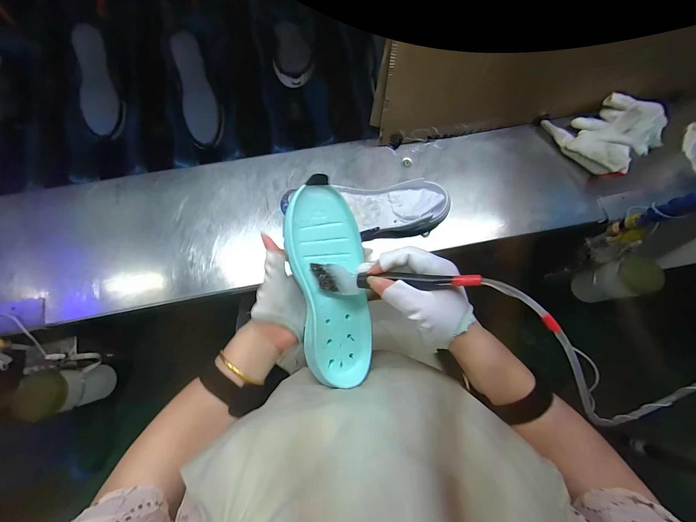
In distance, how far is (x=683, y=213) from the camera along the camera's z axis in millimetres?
411

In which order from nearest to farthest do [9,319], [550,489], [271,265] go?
[550,489] < [271,265] < [9,319]

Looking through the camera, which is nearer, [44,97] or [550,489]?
[550,489]

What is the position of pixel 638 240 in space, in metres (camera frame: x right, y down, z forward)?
(0.515, -0.037, 0.528)

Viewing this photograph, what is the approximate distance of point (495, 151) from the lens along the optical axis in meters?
0.547

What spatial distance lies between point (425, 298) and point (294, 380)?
7.31 inches

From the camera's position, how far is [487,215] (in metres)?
0.526

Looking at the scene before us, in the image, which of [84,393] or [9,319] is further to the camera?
[84,393]

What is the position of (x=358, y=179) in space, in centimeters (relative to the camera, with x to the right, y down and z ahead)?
(2.0, -14.7, 53.9)

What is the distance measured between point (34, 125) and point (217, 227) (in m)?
0.448

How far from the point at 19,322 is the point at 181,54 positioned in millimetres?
526

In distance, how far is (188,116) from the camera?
574 mm

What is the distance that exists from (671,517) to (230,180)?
640 mm

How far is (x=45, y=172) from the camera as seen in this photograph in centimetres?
56.8

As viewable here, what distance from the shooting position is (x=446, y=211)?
1.622 feet

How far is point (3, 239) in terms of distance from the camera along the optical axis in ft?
1.632

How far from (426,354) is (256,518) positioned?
0.401 metres

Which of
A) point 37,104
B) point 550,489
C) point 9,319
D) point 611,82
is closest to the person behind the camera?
point 550,489

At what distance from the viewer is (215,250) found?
500 mm

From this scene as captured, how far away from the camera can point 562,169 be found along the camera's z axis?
0.551m

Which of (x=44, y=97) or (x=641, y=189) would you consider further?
(x=44, y=97)

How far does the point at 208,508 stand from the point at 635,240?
2.381 feet

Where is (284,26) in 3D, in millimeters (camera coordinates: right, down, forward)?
(-132, -484, 617)
